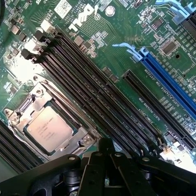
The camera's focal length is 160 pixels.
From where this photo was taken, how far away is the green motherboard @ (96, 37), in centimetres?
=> 14.2 centimetres
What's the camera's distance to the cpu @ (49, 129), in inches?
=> 6.6 inches
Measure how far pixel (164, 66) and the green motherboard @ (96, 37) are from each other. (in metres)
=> 0.064 metres
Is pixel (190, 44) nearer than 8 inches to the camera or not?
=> Yes
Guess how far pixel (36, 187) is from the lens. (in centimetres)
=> 7.9 centimetres
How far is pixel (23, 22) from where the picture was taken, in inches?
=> 5.9 inches
